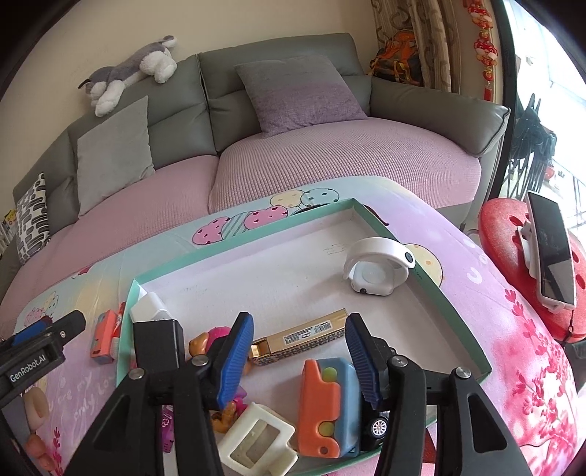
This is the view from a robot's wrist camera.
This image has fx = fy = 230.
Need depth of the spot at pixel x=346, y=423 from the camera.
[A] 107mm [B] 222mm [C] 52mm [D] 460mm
A

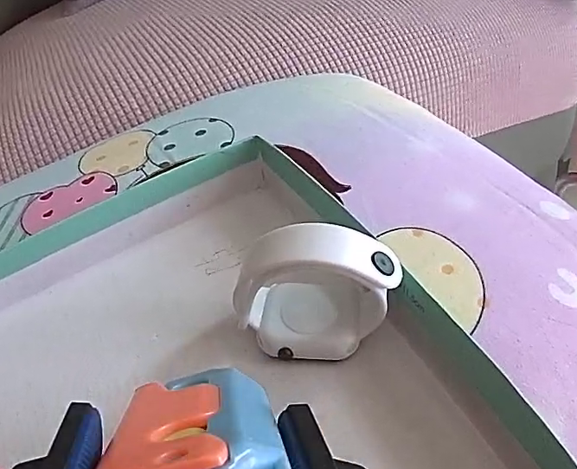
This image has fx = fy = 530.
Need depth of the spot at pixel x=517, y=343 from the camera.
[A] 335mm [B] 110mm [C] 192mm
C

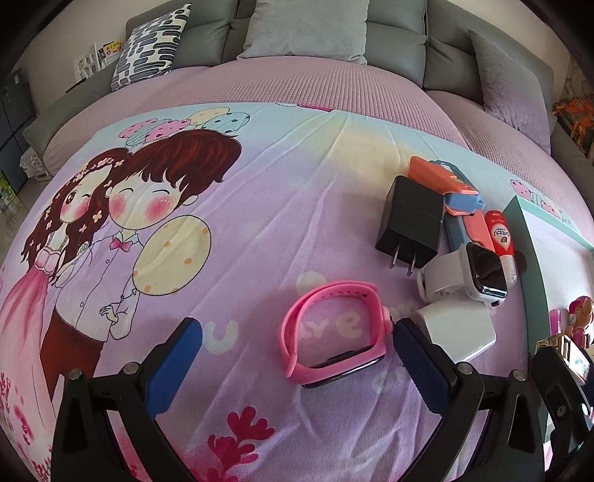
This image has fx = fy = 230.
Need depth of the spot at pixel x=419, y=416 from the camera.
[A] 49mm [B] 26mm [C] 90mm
C

